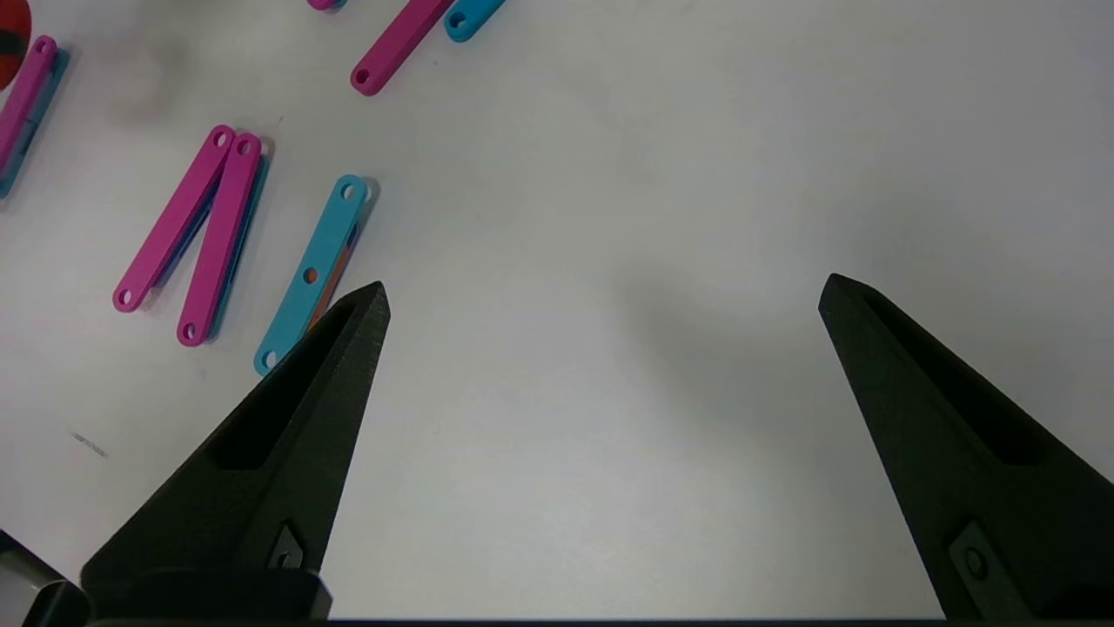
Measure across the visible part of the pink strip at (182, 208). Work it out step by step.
True span ≈ 12.9 cm
Edge pixels: (121, 310), (231, 128)
Span in the image = √((231 − 121)² + (310 − 128)²) = 213 px
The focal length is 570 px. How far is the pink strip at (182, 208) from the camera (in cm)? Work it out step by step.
Distance = focal length × true span / span in the image = 570 × 12.9 / 213 = 34.5 cm
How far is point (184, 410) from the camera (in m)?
0.329
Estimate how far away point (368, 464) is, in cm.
29.0
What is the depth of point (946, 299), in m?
0.233
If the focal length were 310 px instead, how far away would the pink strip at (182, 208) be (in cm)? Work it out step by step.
Distance = focal length × true span / span in the image = 310 × 12.9 / 213 = 18.8 cm
